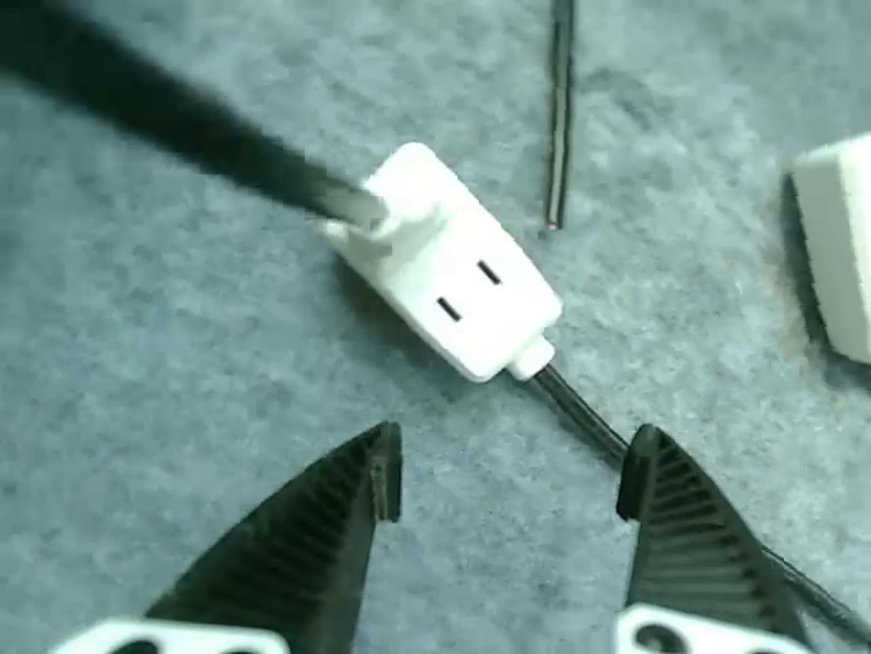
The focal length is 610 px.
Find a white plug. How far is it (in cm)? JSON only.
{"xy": [442, 262], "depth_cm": 12.7}
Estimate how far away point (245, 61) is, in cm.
14.2
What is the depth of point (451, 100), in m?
0.145
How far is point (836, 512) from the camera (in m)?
0.166
